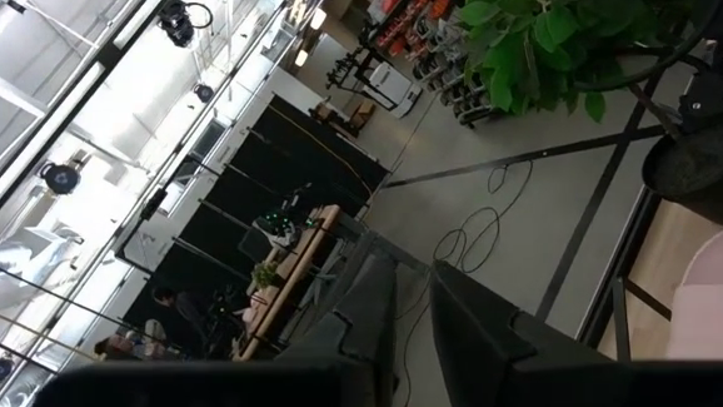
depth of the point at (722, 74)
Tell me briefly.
The distance between the lens and the point at (722, 74) is 0.30 m.
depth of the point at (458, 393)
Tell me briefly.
The distance between the lens and the point at (458, 393) is 0.08 m.
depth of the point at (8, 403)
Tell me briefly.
The distance between the lens and the point at (8, 403) is 3.56 m.
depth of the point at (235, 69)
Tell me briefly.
The distance between the lens and the point at (235, 69) is 4.71 m.
